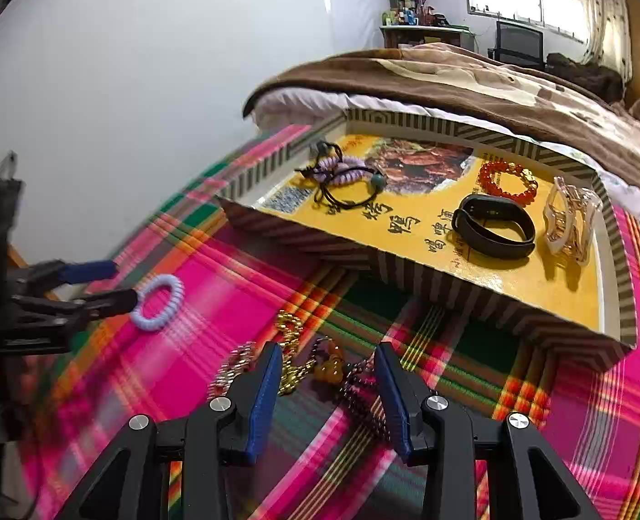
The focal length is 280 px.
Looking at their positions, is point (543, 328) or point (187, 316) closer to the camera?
point (543, 328)

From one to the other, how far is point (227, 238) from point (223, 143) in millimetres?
1358

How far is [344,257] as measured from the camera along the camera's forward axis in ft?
0.588

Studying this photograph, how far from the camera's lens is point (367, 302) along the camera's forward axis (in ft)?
0.563

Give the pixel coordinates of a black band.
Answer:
(495, 227)

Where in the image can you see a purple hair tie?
(347, 162)

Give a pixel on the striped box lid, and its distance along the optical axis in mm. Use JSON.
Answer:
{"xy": [419, 266], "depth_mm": 141}

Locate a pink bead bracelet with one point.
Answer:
[237,366]

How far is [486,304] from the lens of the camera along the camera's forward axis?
0.129m

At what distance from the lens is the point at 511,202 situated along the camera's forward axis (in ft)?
0.591

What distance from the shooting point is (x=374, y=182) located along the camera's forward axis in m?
0.239

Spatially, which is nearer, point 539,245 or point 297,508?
point 297,508

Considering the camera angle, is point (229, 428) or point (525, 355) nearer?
point (229, 428)

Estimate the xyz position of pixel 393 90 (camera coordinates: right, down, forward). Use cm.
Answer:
(18.1, -43.0, 59.6)

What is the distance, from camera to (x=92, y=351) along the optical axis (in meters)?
0.179

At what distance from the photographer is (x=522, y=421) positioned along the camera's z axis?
0.059 metres

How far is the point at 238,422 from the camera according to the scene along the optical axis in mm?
70

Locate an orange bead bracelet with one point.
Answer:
(508, 181)

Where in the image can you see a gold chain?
(289, 339)

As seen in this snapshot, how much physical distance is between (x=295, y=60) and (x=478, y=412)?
6.248 ft

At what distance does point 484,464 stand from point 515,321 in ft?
0.255

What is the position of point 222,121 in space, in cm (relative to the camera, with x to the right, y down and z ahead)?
(-51.5, -74.5, 130.3)

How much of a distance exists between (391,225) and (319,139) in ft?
0.556
